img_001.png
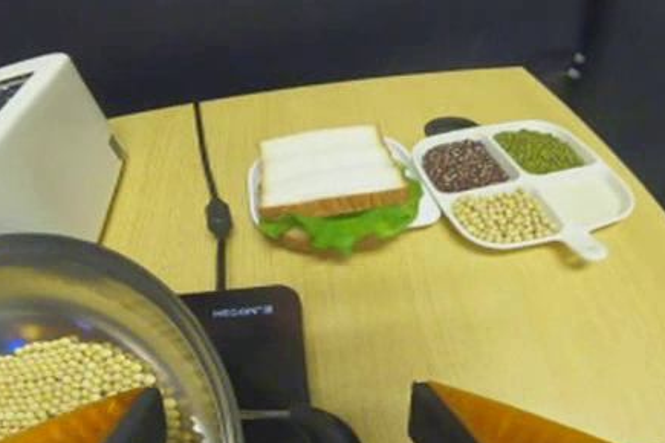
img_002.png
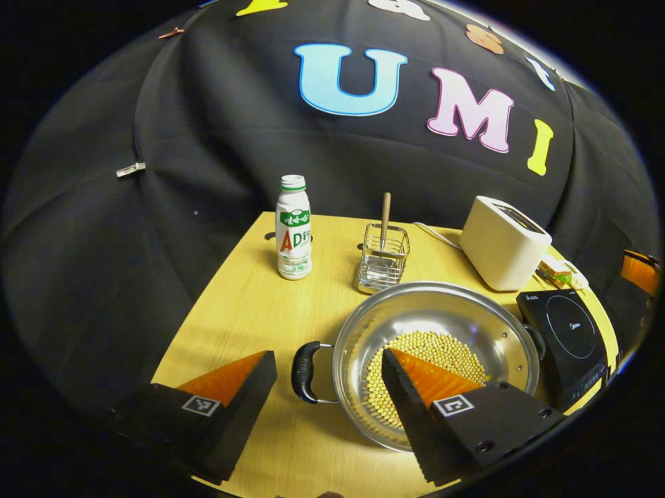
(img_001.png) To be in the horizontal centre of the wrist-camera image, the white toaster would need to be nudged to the right.
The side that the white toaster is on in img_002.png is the right.
